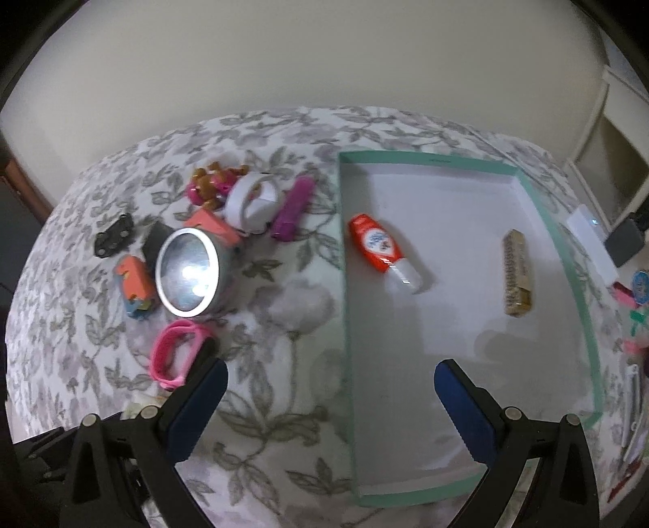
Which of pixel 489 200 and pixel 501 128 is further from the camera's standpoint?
pixel 501 128

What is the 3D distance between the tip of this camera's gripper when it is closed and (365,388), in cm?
5.0

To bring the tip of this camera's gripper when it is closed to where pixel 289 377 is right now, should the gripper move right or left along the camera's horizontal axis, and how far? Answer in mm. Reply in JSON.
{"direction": "left", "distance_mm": 29}

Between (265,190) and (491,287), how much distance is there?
231 millimetres

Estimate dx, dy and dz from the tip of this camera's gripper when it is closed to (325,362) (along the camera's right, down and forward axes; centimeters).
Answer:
(-0.4, 1.7, 4.2)

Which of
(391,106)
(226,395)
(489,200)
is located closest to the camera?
(226,395)

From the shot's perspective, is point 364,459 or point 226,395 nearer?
point 364,459

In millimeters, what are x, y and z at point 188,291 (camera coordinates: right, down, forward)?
(-107, 4, 169)

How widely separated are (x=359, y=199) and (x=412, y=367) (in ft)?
0.527

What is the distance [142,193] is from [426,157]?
1.306 ft

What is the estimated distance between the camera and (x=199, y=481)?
13.0 centimetres

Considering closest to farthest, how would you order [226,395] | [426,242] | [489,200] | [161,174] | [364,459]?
1. [364,459]
2. [226,395]
3. [426,242]
4. [489,200]
5. [161,174]

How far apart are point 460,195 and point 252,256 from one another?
0.732 ft

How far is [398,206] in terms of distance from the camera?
0.227 meters

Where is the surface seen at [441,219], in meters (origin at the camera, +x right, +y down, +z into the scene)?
(0.108, -0.064, 0.217)

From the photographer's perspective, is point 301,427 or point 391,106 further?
point 391,106

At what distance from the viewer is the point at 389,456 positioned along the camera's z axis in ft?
0.447

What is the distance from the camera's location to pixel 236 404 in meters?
0.160

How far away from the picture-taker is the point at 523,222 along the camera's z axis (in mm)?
213

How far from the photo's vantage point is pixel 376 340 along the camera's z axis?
0.569 ft

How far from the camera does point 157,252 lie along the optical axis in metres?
0.188

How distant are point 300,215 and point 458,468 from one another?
0.252 m

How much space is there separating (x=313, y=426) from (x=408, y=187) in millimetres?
236

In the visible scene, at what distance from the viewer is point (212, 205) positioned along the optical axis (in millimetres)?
242

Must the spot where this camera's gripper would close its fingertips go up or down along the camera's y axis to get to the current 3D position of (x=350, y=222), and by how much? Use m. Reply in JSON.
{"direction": "up", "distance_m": 0.088}

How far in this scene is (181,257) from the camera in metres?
0.173

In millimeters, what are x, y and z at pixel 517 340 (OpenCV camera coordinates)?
(156, 45, 161)
